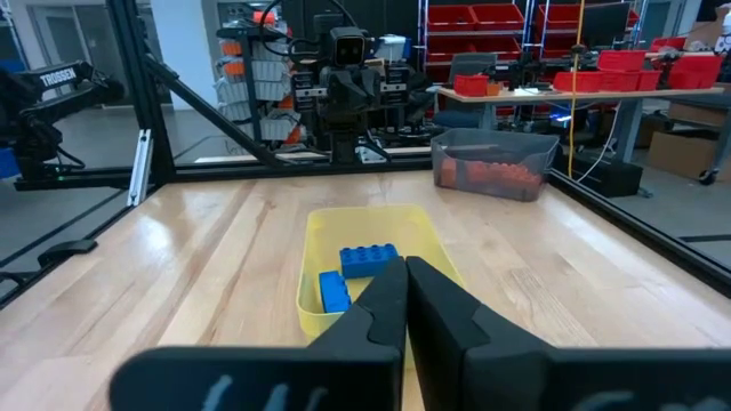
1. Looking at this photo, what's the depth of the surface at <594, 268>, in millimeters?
405 mm
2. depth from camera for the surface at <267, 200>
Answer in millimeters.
621 mm
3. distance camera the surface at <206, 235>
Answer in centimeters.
50.7 cm
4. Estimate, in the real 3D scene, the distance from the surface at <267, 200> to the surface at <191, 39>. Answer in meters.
4.681 m
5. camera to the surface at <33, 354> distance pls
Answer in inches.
12.3 in
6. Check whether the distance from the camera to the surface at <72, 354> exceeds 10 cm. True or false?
true
